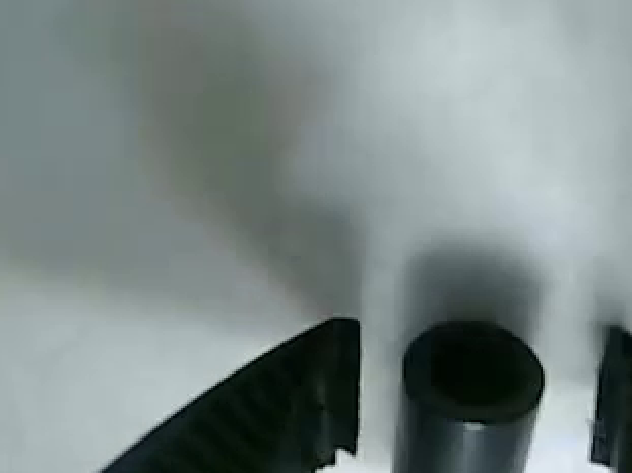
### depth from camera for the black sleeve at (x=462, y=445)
~12 centimeters

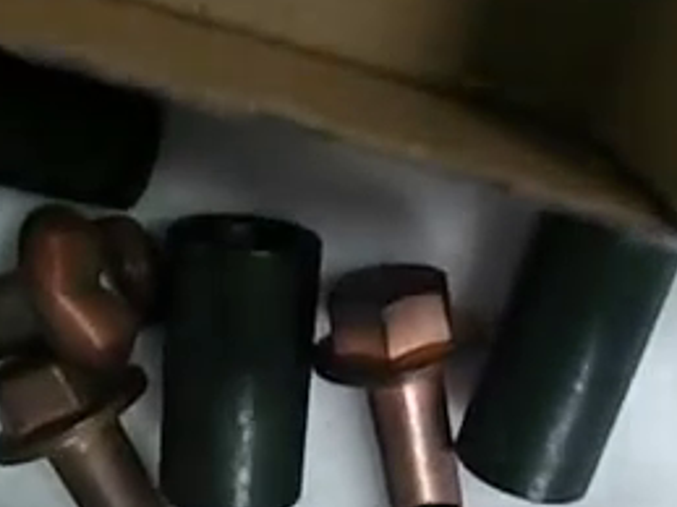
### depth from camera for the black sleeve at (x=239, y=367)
~14 centimeters

